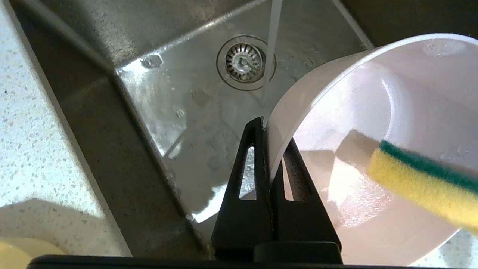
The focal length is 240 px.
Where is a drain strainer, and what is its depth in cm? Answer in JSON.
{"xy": [241, 55], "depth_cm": 48.6}
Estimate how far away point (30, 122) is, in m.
0.222
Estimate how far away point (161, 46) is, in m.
0.475
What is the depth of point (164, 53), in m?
0.476
